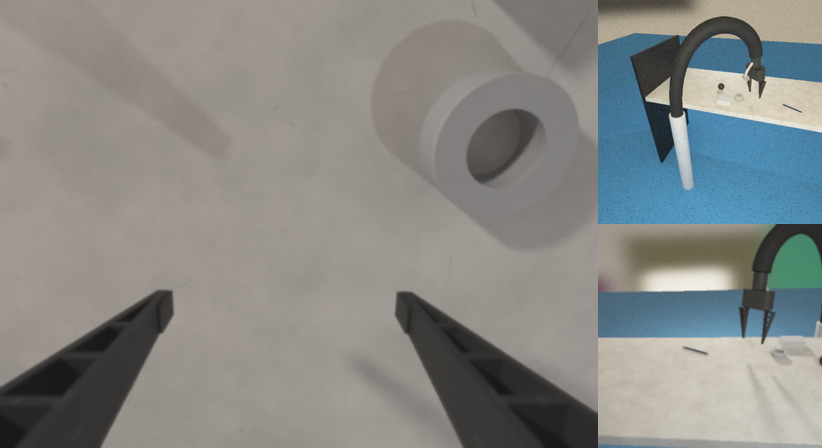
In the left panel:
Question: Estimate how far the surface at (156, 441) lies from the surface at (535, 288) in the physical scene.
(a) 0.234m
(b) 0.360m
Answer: (a)

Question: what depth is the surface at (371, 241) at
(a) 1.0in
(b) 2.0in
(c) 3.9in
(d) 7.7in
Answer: (d)

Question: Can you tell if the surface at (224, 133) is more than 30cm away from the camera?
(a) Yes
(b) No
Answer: (b)

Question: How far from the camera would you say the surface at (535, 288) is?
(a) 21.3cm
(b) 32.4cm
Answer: (a)

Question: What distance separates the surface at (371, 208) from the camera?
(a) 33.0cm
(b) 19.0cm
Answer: (b)

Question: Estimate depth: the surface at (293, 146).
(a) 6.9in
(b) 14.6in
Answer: (a)

